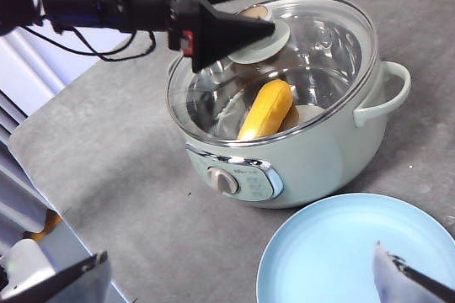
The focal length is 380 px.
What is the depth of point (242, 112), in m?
0.523
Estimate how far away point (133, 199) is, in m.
0.570
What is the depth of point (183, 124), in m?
0.421
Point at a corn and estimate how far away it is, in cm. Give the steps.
Pixel: (264, 110)
Edges: (252, 105), (283, 121)
Size in the image = √((283 - 252)² + (121 - 105)²) = 35 px
True size ≈ 4.4 cm
Depth = focal length · true size / size in the image = 380 · 4.4 / 35 = 47.8 cm
